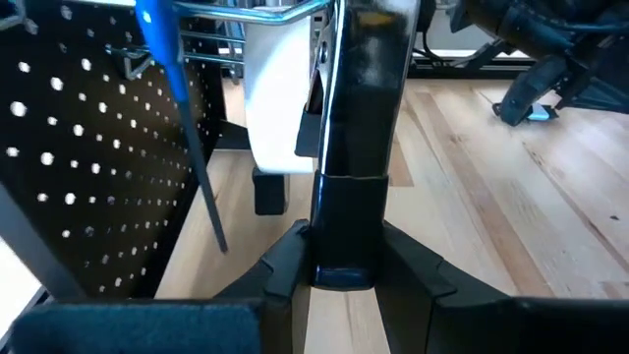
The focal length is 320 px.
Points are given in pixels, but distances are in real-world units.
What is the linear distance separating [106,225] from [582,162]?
53.2 centimetres

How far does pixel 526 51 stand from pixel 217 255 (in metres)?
0.350

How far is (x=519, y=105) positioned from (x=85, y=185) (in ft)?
1.025

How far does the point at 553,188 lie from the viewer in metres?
0.375

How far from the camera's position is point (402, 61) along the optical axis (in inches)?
3.10

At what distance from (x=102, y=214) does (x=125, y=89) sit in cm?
8.5

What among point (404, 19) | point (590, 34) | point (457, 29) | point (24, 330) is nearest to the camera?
point (24, 330)

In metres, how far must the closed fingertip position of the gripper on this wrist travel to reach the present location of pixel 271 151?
0.102

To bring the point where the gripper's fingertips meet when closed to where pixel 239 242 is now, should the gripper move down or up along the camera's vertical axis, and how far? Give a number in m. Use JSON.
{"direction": "down", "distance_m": 0.042}

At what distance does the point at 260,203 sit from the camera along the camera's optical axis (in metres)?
0.284

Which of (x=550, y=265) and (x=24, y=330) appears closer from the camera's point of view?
(x=24, y=330)

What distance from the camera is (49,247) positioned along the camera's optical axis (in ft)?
0.486

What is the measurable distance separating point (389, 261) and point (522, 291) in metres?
0.257

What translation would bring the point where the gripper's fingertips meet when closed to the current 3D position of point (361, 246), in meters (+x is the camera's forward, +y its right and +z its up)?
(-0.019, 0.003, 0.000)

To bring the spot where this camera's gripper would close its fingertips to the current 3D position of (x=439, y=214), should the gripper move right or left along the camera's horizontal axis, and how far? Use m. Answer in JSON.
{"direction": "right", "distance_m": 0.123}

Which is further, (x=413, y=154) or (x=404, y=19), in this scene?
(x=413, y=154)

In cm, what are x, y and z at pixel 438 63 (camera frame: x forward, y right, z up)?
(63.7, 24.6, 23.4)

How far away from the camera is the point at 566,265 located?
11.49 inches

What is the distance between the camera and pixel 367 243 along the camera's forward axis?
90 mm

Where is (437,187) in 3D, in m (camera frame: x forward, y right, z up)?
(0.377, 0.144, -0.009)

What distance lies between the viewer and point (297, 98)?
0.180m

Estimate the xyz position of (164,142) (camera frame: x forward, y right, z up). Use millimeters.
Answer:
(279, -134, 33)

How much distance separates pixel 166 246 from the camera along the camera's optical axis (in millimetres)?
288

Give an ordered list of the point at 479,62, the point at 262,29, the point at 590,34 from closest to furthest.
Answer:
the point at 262,29, the point at 590,34, the point at 479,62

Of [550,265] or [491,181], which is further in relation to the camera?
[491,181]

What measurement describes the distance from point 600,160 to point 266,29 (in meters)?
0.473

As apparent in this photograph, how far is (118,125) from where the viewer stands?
208 mm
